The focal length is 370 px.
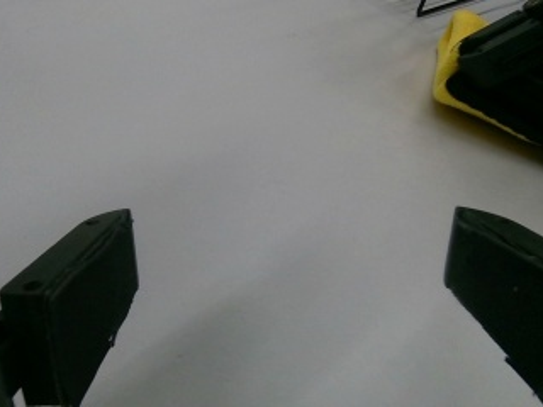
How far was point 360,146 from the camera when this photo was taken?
0.718 feet

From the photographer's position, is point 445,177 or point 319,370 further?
point 445,177

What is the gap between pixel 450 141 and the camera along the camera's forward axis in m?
0.236

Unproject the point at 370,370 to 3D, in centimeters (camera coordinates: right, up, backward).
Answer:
(3.6, -6.1, -13.6)

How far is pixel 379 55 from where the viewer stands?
0.296 m

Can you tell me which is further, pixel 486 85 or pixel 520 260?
pixel 486 85

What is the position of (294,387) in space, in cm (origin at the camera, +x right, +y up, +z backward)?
(0.8, -6.4, -12.8)

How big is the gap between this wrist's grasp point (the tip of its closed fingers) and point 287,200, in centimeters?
7.0

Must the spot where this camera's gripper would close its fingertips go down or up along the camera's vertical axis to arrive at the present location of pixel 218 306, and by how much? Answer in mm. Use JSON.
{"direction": "down", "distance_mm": 34}

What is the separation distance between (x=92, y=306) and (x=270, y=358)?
0.081 meters

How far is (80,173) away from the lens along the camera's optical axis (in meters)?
0.173

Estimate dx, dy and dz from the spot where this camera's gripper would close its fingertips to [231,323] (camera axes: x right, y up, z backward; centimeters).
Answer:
(-2.0, -3.9, -2.6)

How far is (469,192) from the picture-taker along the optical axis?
208mm

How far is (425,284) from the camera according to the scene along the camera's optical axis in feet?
0.539

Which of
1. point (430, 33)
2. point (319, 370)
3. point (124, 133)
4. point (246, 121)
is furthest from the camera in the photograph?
point (430, 33)

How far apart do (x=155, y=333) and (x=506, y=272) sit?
110mm

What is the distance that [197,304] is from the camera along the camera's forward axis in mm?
141

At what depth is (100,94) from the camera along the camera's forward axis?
0.214 metres

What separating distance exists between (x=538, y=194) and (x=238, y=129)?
0.574 feet

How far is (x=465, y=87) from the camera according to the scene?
0.233m

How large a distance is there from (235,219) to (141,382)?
7.7 centimetres

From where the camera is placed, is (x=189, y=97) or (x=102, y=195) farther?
(x=189, y=97)

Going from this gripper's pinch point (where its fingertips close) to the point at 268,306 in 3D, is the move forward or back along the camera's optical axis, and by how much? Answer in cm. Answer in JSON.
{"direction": "forward", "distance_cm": 3.3}

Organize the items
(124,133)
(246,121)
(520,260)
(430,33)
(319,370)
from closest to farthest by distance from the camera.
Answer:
(520,260) < (319,370) < (124,133) < (246,121) < (430,33)

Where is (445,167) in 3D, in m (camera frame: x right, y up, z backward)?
(0.101, 0.021, -0.219)

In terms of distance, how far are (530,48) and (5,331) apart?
25.4cm
